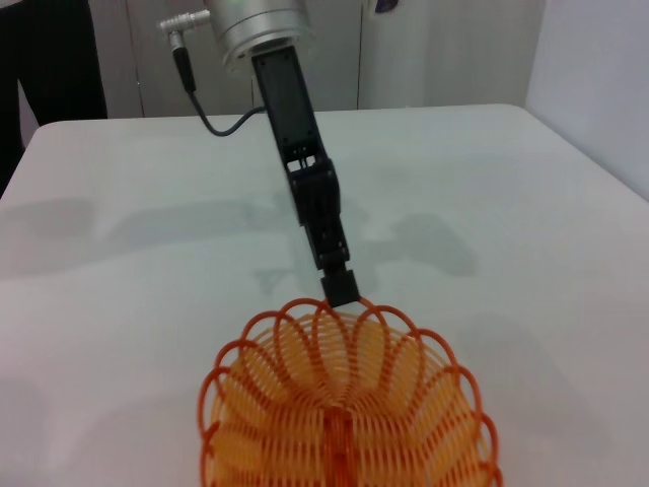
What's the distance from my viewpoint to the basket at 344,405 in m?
Roughly 0.335 m.

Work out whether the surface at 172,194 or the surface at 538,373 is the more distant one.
I'd go with the surface at 172,194.

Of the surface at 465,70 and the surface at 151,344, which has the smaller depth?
The closer one is the surface at 151,344.

